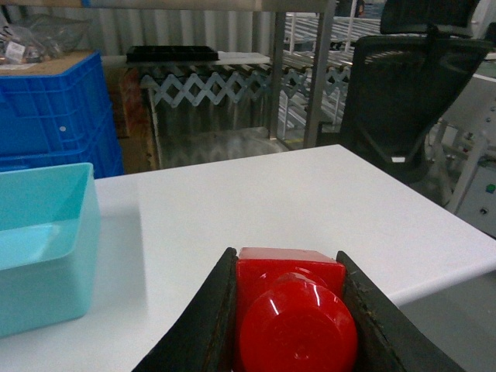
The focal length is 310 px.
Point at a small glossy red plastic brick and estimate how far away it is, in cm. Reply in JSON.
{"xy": [295, 325], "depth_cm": 6.8}
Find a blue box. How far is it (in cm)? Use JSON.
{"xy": [54, 269], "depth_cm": 32.3}
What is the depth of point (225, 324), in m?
0.069
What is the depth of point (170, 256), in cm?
47.6
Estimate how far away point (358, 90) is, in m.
1.140
